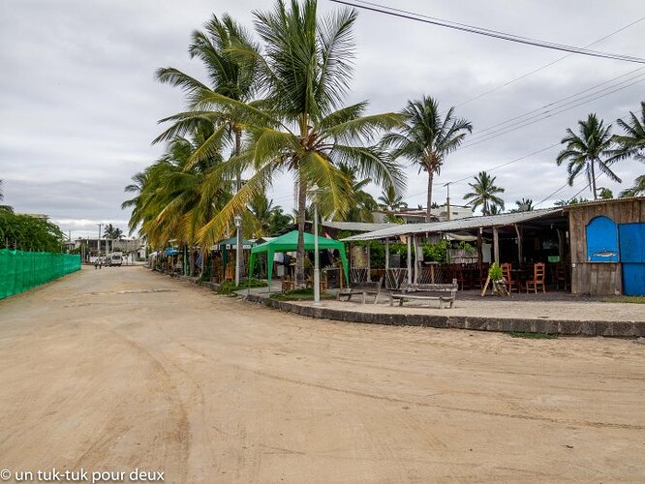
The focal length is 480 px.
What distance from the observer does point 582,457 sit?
3.46 meters

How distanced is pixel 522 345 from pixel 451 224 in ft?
37.4

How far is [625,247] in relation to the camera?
42.8ft

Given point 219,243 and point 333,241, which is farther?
point 219,243

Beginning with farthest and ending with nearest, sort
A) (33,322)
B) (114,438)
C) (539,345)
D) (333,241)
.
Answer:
(333,241)
(33,322)
(539,345)
(114,438)

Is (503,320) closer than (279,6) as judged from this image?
Yes

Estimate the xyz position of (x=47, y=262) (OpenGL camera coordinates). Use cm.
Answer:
(-1741, -132, -3017)

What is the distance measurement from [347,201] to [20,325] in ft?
28.9

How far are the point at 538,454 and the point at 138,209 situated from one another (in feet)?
140

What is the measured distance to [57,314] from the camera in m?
13.2

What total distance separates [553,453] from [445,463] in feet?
2.80

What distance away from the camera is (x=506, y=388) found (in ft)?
17.3

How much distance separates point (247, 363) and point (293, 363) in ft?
2.16

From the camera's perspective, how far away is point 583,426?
13.4 feet

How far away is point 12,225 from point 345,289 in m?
18.2

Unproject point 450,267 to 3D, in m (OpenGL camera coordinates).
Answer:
(5.25, -1.05, -19.45)

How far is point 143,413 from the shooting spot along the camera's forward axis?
455 centimetres

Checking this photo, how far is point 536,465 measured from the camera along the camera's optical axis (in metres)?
3.34

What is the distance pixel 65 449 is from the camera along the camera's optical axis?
369 cm

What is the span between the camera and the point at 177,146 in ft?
94.7

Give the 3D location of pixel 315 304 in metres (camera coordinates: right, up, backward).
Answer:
(-0.21, -1.78, -13.58)

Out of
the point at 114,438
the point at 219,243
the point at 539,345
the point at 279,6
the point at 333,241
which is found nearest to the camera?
the point at 114,438

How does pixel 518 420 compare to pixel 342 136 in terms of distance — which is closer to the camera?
pixel 518 420
